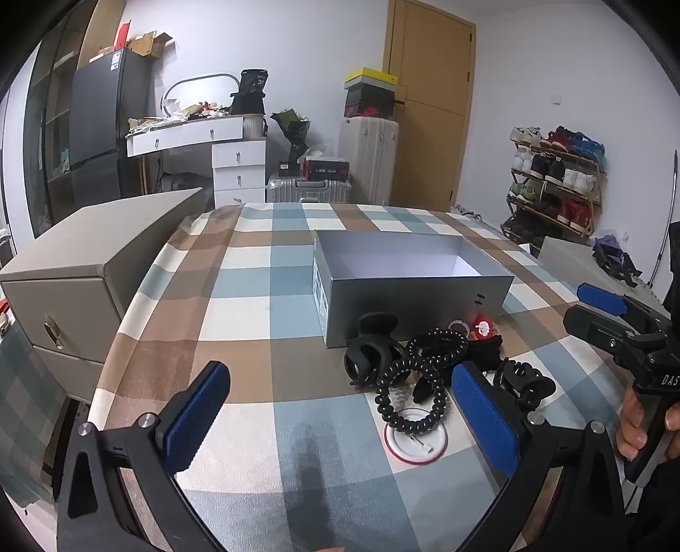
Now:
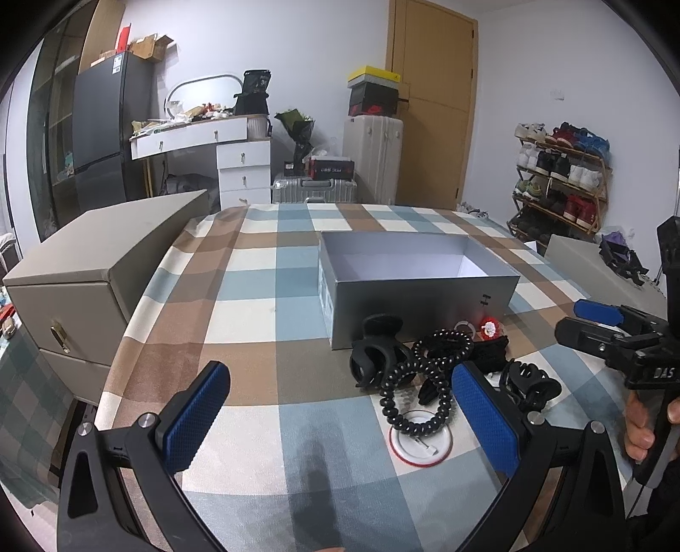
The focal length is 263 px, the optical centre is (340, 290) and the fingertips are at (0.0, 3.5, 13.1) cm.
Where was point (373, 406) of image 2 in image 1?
[368, 404]
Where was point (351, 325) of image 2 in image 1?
[346, 323]
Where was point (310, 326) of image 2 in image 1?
[304, 324]
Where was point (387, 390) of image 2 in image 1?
[383, 387]
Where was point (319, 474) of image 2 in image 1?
[314, 472]
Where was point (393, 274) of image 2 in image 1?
[388, 273]
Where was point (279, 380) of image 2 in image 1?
[273, 378]
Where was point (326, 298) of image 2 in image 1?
[320, 297]
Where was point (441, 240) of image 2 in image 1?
[435, 241]
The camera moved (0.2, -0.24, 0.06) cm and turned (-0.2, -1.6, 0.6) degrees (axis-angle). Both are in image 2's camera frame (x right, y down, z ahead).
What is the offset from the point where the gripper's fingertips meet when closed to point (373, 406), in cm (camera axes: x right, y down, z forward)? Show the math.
Match in image 1: (368, 404)
Lens distortion: small
Corrected for the turn = (368, 404) rotated by (0.2, 1.6, -0.6) degrees = (377, 403)
Shift in x = 377 - 373 = 4 px, too small to triangulate
Depth by eye ≈ 16.7 cm
Right of the camera ≈ 2.3 cm
Down from the camera ≈ 8.0 cm
From the fingertips = (right, down, depth) - fingertips = (2.3, 8.0, 16.7) - (0.0, 3.5, 13.1) = (2.3, 4.5, 3.6) cm
Between the fingers? no
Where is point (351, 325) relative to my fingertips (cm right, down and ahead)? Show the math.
Match in image 1: (346, 323)
Lens distortion: small
Corrected for the turn = (346, 323) rotated by (0.2, 1.6, -0.6) degrees = (354, 322)
Shift in x = 354 - 351 = 3 px, too small to triangulate
Depth by eye ≈ 20.1 cm
Right of the camera = (x - centre x) * depth / focal length = (351 - 340) * 20.1 / 263 = 0.8 cm
Down from the camera = (y - centre y) * depth / focal length = (325 - 290) * 20.1 / 263 = 2.7 cm
From the fingertips = (right, down, depth) - fingertips = (0.8, 2.7, 20.1) - (0.0, 3.5, 13.1) = (0.8, -0.8, 7.0) cm
Between the fingers? no
